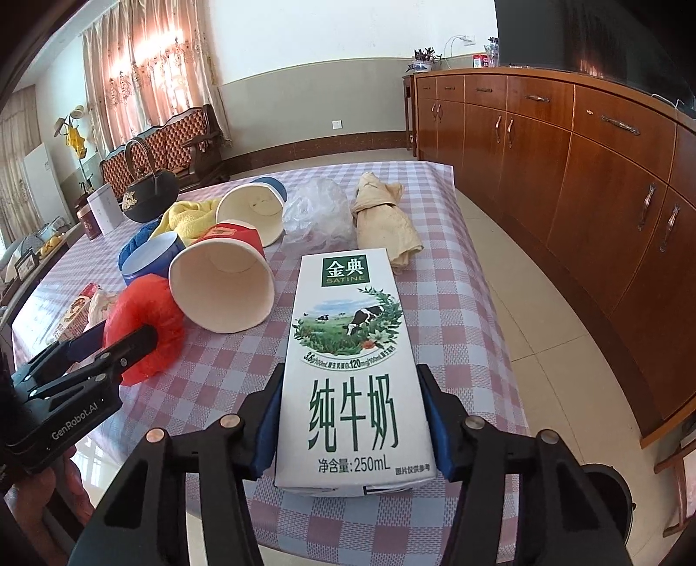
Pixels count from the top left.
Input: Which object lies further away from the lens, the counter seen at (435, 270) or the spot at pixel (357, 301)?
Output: the counter seen at (435, 270)
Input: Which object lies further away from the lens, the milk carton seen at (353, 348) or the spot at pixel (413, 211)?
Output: the spot at pixel (413, 211)
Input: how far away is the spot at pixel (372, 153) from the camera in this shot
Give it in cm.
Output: 224.1 centimeters
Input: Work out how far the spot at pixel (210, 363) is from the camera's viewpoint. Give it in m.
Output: 0.161 meters
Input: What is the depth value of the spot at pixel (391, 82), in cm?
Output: 185.3 centimeters
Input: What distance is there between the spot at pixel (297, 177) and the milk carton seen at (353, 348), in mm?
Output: 416 millimeters
